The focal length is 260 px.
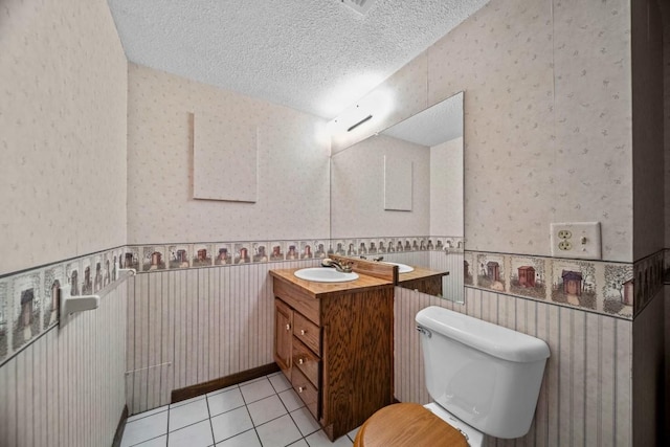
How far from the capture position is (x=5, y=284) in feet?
1.74

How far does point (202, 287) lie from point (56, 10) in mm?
1471

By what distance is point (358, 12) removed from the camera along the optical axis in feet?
3.89

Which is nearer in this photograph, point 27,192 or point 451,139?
point 27,192

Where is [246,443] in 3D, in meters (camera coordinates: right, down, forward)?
(-0.47, 1.18, 1.36)

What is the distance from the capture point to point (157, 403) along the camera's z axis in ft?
5.31

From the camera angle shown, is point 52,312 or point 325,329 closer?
point 52,312

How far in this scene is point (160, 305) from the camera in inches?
64.2

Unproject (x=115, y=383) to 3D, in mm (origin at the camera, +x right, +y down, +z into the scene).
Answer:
(-1135, 829, 1319)

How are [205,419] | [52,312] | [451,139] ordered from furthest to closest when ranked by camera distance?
1. [205,419]
2. [451,139]
3. [52,312]

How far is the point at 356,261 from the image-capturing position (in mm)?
1923

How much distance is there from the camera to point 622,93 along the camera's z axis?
765 millimetres

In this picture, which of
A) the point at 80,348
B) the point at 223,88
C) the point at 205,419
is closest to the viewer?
the point at 80,348

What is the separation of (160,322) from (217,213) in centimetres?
78

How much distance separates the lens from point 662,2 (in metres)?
1.09

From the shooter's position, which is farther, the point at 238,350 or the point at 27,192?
the point at 238,350

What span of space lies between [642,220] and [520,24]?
831 millimetres

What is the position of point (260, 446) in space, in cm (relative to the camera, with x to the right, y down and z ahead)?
(-39, 118, 134)

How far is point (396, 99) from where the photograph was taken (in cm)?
162

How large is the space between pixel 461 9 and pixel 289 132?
4.43 feet

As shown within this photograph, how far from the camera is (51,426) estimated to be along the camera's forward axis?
699 mm

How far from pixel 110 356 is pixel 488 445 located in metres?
1.74

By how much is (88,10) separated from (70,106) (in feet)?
1.45
